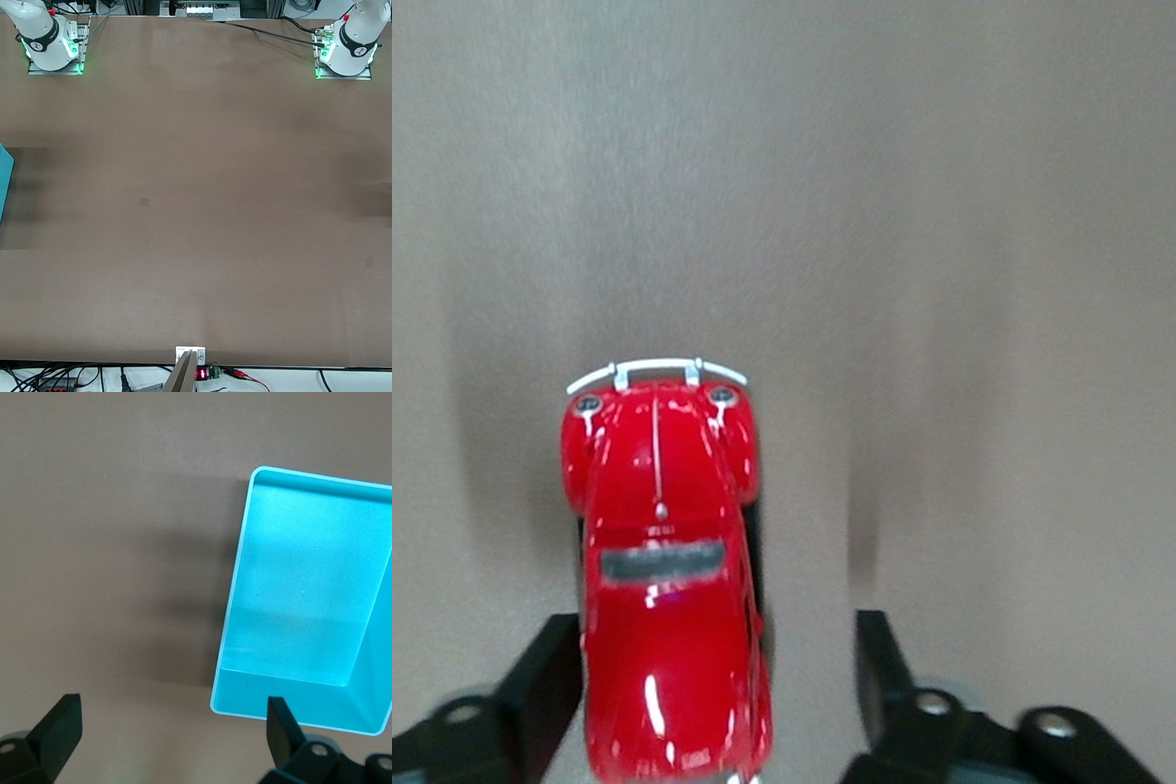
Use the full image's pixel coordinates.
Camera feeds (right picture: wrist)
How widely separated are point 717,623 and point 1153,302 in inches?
5.69

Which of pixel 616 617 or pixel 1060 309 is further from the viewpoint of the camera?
pixel 1060 309

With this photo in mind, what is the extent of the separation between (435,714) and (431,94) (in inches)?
5.42

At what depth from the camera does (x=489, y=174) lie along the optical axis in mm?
152

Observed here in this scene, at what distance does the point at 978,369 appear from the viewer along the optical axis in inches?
6.78

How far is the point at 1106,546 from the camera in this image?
0.180 metres

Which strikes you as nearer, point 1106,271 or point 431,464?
point 431,464

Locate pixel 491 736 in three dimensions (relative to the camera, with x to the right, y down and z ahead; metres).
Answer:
(-0.049, 0.057, 0.102)

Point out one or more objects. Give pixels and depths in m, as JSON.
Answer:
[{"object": "toy", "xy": [660, 558], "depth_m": 0.131}]

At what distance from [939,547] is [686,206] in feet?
0.369

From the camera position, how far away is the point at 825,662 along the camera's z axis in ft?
0.561

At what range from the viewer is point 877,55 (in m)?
0.164

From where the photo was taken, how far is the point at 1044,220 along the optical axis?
0.172 meters

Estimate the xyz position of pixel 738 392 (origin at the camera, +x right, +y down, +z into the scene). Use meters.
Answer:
(-0.011, 0.000, 0.158)

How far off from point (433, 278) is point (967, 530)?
15.3cm

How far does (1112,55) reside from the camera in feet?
0.565

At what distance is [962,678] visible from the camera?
0.579 ft
